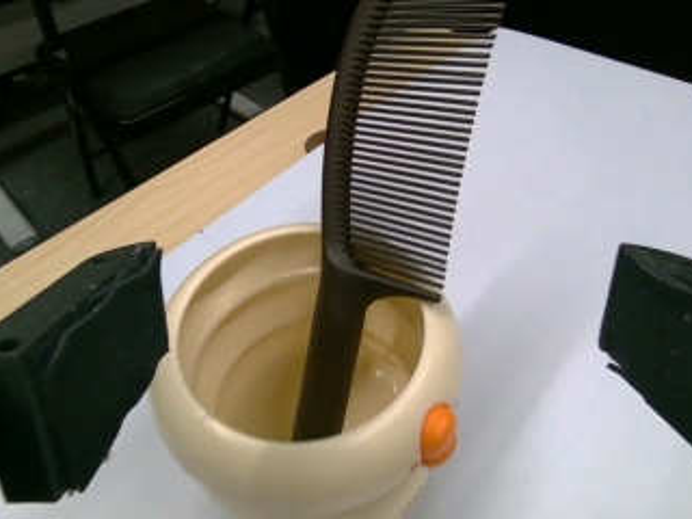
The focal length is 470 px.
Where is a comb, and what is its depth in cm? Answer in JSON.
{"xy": [383, 184], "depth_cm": 14.3}
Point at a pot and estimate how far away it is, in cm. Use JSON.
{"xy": [284, 463], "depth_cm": 12.3}
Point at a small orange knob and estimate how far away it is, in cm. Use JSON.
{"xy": [440, 429], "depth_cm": 13.2}
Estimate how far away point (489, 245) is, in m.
0.298
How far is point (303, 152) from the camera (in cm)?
39.7
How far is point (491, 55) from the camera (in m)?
0.474
